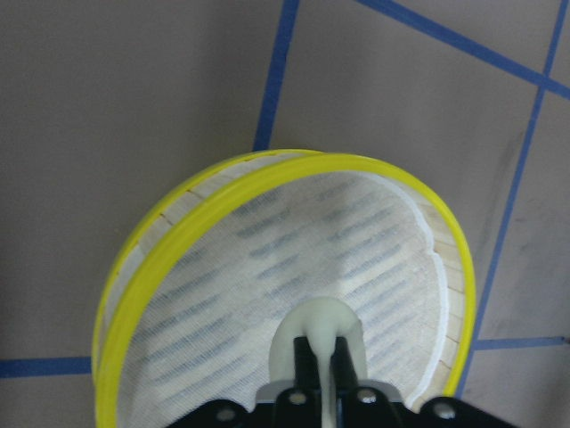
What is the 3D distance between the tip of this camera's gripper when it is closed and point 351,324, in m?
0.020

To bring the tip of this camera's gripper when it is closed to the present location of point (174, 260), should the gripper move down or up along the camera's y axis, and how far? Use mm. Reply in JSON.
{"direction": "up", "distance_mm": 39}

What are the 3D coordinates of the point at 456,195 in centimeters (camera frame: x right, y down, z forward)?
(13.2, -1.4, 32.5)

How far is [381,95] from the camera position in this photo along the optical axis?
27.4cm

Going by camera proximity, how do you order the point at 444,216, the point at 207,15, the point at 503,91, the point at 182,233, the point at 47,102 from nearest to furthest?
the point at 182,233 < the point at 47,102 < the point at 207,15 < the point at 444,216 < the point at 503,91

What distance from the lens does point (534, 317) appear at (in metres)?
0.411

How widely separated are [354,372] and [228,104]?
15.8cm

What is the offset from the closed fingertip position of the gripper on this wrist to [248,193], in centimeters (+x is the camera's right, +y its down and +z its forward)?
(-2.9, -6.7, 1.4)

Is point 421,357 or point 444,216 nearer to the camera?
point 444,216

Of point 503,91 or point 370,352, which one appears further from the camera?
point 503,91

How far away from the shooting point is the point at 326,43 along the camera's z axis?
0.249 meters

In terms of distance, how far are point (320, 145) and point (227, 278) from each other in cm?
10.2

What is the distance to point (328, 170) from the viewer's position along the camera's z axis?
0.633ft

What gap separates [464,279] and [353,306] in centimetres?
7.1

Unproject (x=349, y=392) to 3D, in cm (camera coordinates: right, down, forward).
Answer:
(1.7, 5.1, 11.7)

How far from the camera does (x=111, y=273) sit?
21.1 cm

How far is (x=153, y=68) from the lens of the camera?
20.9 cm

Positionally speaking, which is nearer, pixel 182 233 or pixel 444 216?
pixel 182 233

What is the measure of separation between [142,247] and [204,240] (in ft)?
0.103

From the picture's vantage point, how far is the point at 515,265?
1.242 ft

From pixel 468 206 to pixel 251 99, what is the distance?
7.98 inches

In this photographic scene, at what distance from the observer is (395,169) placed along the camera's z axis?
213 mm

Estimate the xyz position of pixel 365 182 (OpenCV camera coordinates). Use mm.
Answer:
(43, -17, 233)

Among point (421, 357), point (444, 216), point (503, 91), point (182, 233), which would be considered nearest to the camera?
point (182, 233)

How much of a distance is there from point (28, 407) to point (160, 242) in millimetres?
132

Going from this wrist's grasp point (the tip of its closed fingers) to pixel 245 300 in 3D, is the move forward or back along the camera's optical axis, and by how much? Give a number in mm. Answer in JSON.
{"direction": "forward", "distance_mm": 67}

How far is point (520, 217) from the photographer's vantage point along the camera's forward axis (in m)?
0.368
